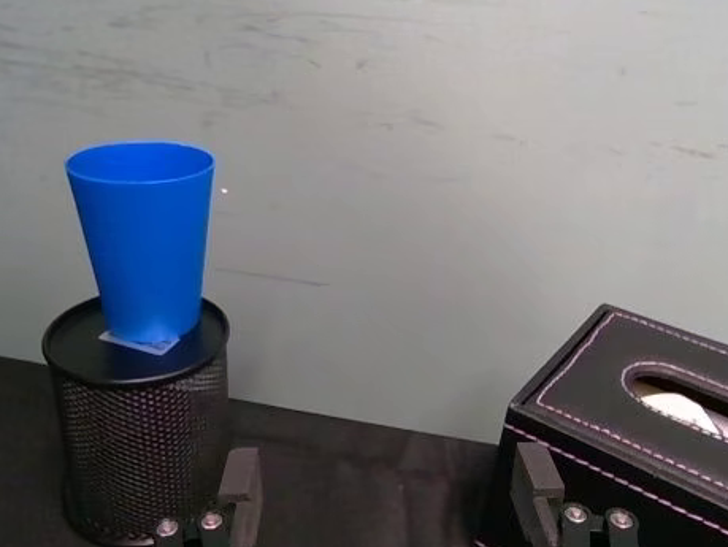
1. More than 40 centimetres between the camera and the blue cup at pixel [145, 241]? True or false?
False.
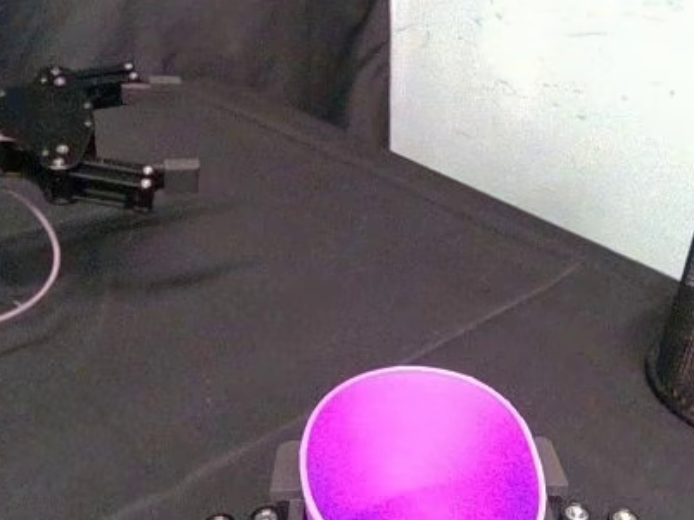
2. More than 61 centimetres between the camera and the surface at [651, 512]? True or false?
False.
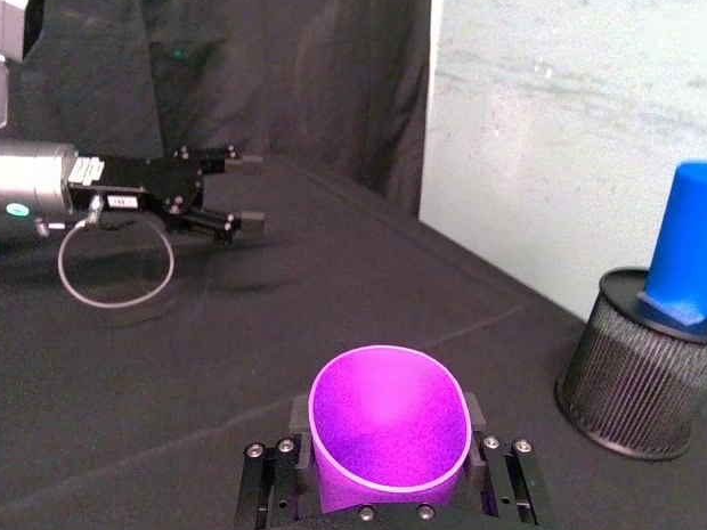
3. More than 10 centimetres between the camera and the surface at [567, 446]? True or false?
True.
